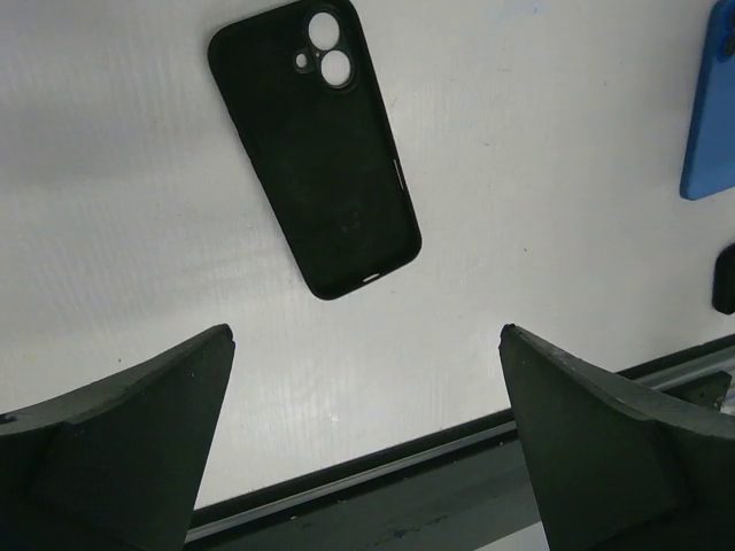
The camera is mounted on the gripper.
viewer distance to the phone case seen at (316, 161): 24.3 centimetres
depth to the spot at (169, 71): 20.2 centimetres
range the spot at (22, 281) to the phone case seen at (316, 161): 15.4 centimetres
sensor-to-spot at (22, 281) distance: 21.2 centimetres
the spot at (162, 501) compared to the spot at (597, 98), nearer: the spot at (162, 501)
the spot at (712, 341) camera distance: 48.2 centimetres
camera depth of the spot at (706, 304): 44.9 centimetres
